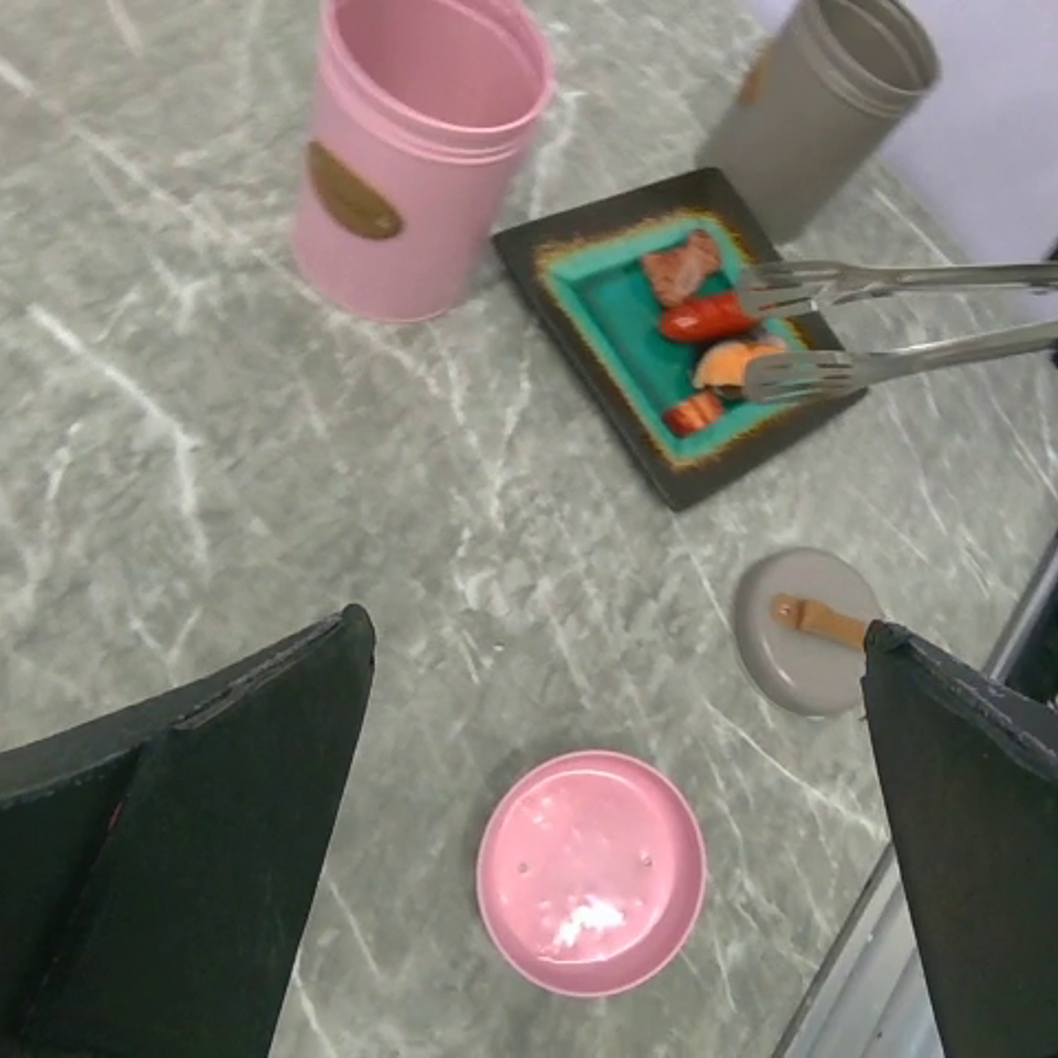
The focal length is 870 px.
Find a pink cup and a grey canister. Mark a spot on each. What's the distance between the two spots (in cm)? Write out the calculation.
Pink cup: at (435, 89), depth: about 46.1 cm
Grey canister: at (851, 67), depth: about 53.6 cm
Offset across the image: about 24.8 cm
Depth offset = 53.6 - 46.1 = 7.5 cm
Straight-line distance = sqrt(offset across the image^2 + depth offset^2) = sqrt(24.8^2 + 7.5^2) = 25.9 cm
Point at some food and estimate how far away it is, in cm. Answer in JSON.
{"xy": [679, 270], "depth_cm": 59.6}
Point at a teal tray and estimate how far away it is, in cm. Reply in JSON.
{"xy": [571, 263], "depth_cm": 56.1}
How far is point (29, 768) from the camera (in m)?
0.082
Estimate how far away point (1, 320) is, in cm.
41.2
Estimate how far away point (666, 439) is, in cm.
54.4
